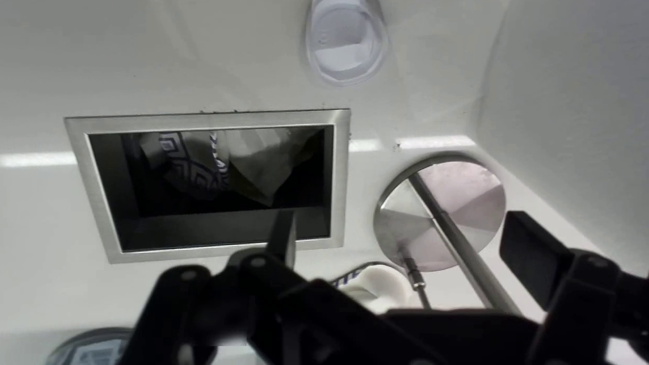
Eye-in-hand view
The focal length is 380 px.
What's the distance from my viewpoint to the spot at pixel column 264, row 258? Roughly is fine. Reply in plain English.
Measured from the camera, the spot at pixel column 264, row 258 is 12 cm away.
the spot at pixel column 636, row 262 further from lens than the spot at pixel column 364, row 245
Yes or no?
No.
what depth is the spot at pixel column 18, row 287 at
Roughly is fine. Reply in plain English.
Measured from the camera, the spot at pixel column 18, row 287 is 46 cm away.
